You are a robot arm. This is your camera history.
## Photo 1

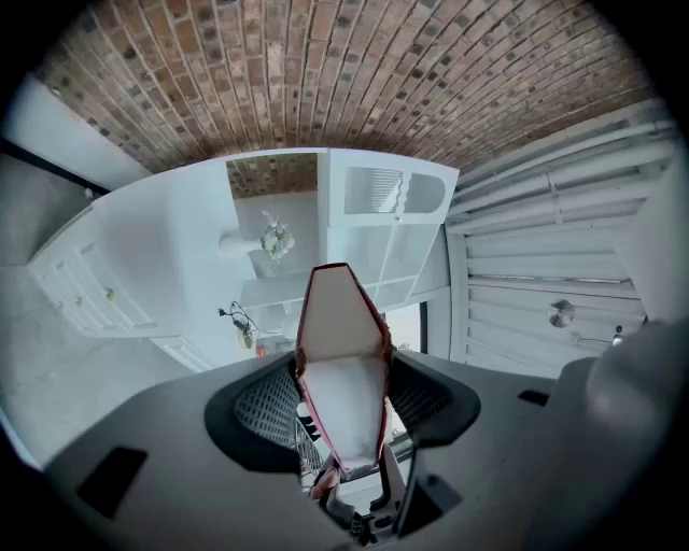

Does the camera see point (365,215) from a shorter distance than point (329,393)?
no

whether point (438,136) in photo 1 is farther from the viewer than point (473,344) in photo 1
no

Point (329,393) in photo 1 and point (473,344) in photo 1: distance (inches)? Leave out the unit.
98

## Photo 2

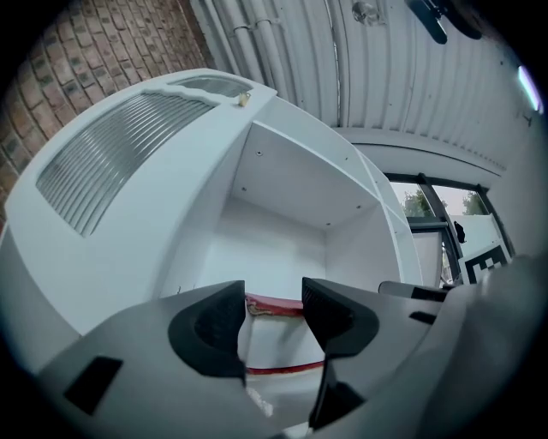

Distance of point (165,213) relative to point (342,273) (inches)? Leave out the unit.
18

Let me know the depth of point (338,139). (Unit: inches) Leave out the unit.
19

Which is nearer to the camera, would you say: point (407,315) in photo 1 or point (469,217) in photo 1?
point (469,217) in photo 1

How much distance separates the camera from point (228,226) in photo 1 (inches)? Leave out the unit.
28

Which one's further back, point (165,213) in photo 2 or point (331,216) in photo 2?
point (331,216) in photo 2

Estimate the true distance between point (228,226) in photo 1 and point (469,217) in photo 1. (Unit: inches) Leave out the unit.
77

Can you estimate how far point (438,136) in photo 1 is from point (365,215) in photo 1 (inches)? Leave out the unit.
27

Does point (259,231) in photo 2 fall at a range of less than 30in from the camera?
yes

